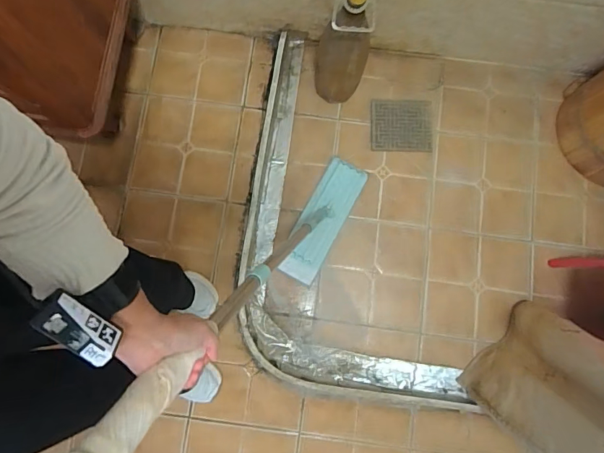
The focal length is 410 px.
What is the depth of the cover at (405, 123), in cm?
125.5
